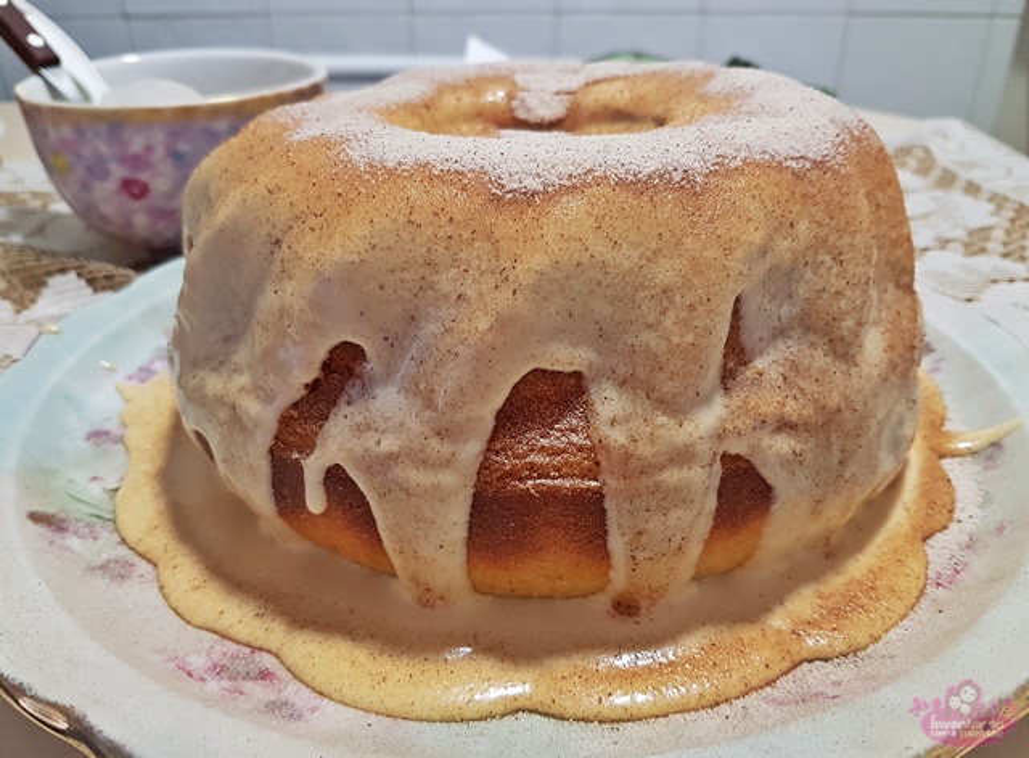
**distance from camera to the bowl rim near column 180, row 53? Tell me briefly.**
The camera is 65.5 centimeters from the bowl rim near column 180, row 53.

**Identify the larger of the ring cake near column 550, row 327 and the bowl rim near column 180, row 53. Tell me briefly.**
The bigger one is the ring cake.

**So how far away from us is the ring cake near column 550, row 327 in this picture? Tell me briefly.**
37.7 centimeters, roughly.

